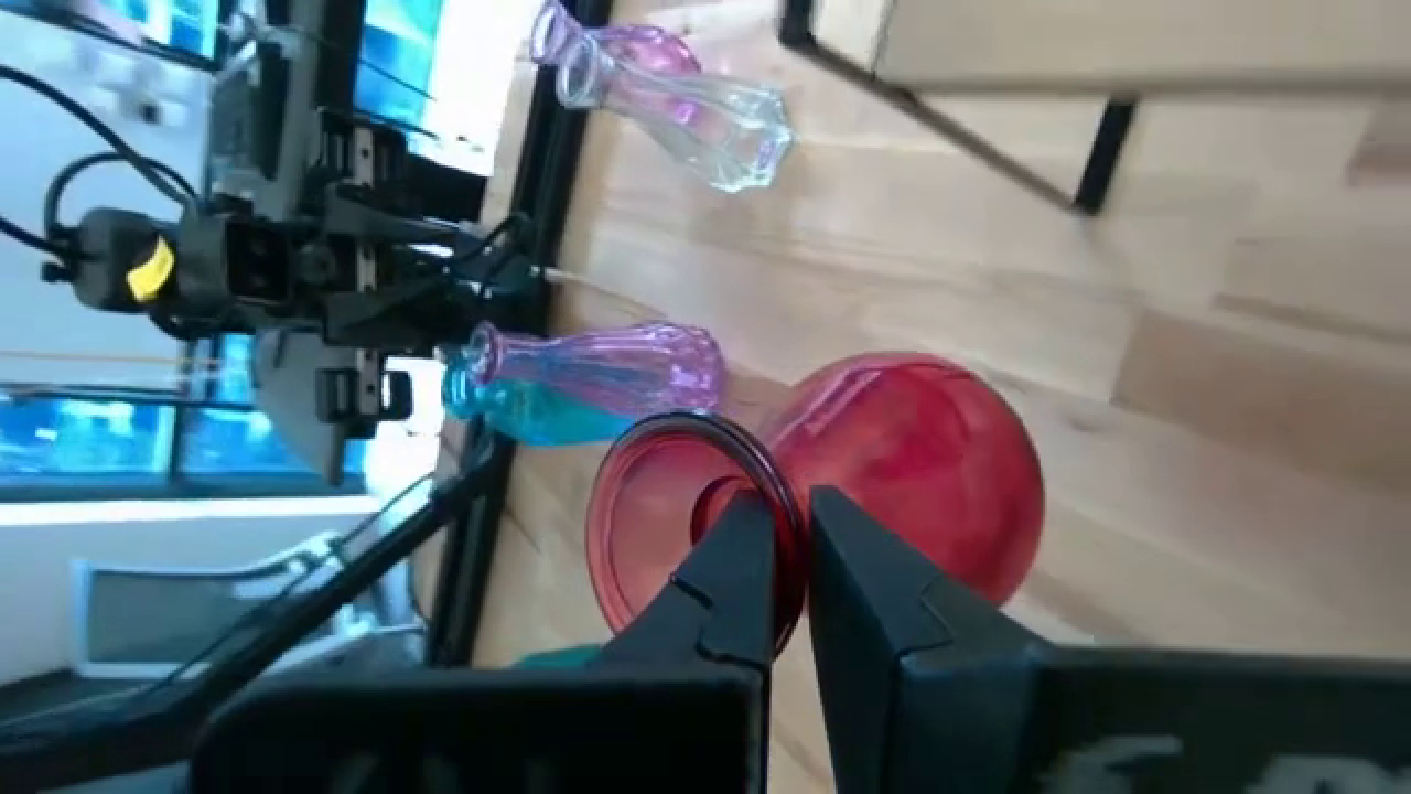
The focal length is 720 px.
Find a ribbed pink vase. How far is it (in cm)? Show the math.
Pixel: (644, 371)
Edge pixels: (468, 369), (724, 369)
Size in the image = 724 - 468 = 256 px
Real size: about 15.3 cm
Depth = focal length * real size / size in the image = 720 * 15.3 / 256 = 43.0 cm
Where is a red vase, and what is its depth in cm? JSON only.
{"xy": [894, 428], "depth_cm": 13.9}
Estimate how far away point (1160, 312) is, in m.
0.270
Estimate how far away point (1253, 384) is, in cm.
24.7
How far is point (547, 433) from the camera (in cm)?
46.0
